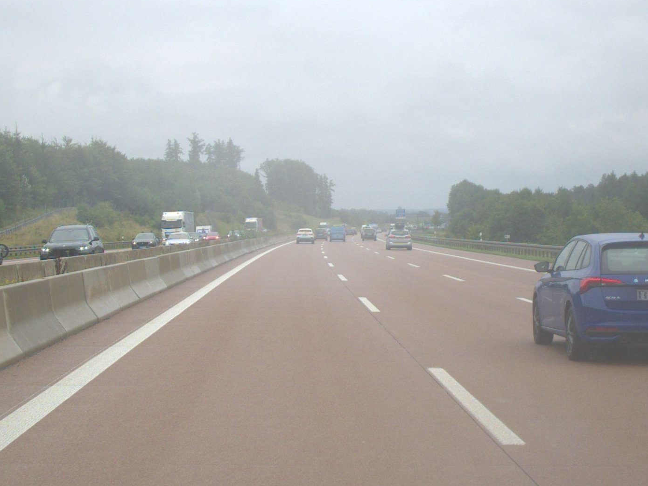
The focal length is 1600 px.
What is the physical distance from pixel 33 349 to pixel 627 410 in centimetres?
725

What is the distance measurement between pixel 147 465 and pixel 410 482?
1.75 meters

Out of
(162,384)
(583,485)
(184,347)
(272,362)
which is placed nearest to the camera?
(583,485)

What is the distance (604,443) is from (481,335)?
11.2 meters

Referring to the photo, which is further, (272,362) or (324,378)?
(272,362)

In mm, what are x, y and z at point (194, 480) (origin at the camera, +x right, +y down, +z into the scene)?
(-774, 1409, 9560)

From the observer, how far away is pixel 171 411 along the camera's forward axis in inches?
513

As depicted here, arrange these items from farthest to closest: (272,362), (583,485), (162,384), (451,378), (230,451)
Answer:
(272,362) → (451,378) → (162,384) → (230,451) → (583,485)

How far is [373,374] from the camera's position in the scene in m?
16.4

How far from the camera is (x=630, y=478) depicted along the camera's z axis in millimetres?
9793

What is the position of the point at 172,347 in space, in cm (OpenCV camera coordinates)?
(-185, 127, 1955)

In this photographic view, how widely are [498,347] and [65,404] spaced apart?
7.90m

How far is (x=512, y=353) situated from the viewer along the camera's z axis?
1924cm

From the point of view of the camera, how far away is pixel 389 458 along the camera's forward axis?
1064 cm

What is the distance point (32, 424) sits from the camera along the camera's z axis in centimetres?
1214

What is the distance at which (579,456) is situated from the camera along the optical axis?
10.7 meters

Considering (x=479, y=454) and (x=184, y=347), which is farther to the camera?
(x=184, y=347)

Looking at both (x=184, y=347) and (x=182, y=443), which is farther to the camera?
(x=184, y=347)

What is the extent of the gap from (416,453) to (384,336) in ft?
37.0

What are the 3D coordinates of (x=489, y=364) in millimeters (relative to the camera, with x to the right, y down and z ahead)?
(1847, 1350, 17909)

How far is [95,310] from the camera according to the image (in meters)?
23.8

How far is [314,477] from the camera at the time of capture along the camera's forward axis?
973 centimetres

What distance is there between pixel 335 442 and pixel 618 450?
1971mm
